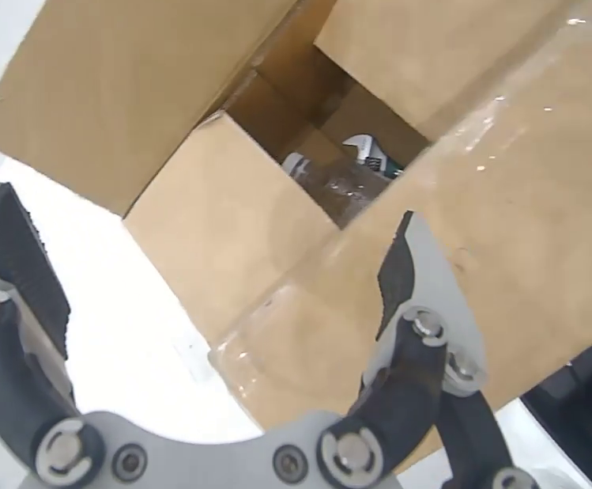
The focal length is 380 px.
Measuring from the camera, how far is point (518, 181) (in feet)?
0.663

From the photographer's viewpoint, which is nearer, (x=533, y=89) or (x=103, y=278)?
(x=533, y=89)

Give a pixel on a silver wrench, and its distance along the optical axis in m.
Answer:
[371, 153], 0.374 m

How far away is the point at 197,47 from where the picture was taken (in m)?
0.224

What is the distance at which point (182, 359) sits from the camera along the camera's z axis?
442 millimetres

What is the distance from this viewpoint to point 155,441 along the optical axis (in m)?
0.060

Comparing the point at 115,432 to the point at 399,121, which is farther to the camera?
the point at 399,121

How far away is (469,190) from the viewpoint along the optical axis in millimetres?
206

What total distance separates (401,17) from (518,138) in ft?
0.349

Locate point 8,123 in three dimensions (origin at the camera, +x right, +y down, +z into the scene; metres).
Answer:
(-0.174, -0.072, 0.192)

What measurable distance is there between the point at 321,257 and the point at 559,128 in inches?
5.17

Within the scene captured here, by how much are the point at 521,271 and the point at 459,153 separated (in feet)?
0.208

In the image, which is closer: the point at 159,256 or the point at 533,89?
the point at 533,89

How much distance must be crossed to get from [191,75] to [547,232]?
21.5 cm

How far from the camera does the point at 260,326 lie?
242 mm

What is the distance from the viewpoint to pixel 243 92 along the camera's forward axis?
262 millimetres

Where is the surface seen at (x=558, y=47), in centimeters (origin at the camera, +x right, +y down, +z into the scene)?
(12.8, -9.5, 19.5)

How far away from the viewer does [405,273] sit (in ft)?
0.376
